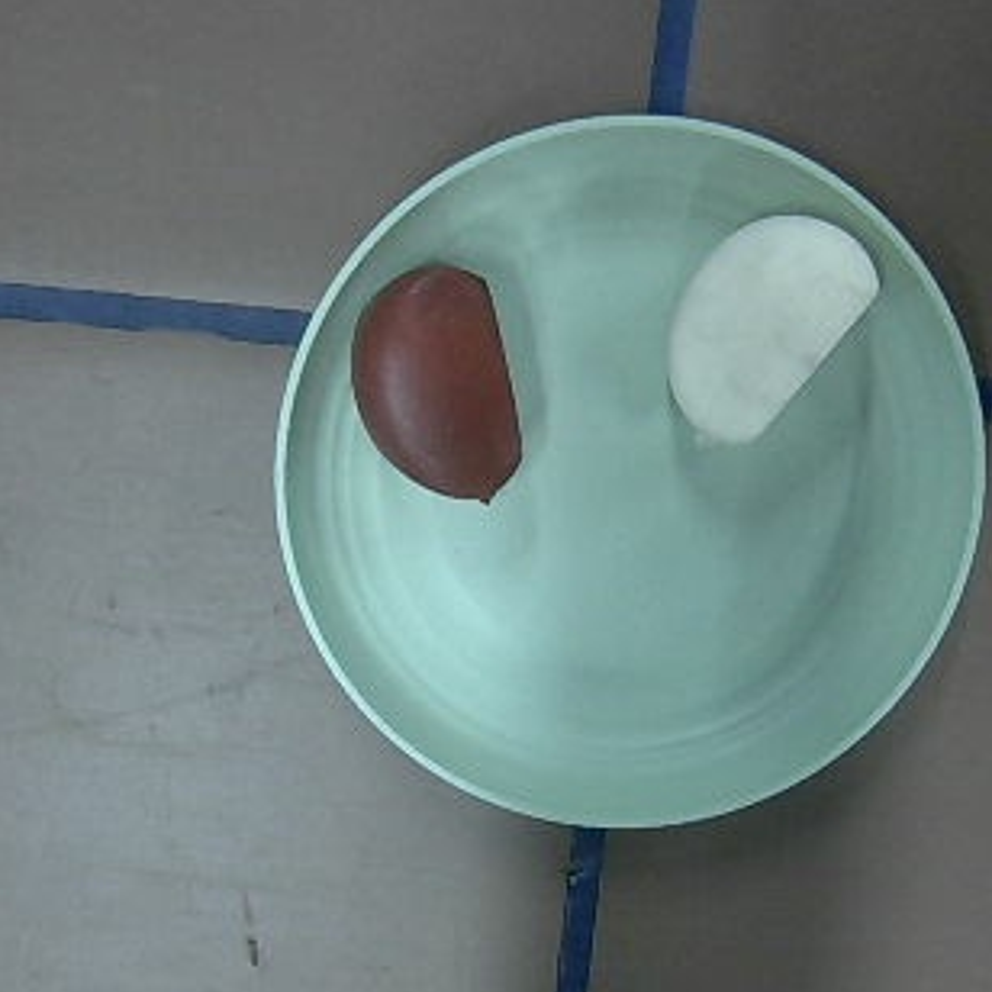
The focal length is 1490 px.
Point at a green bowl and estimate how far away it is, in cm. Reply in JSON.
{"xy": [642, 642], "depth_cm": 45.2}
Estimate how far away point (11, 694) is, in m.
0.458
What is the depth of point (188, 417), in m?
0.440
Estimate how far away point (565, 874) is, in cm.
47.2
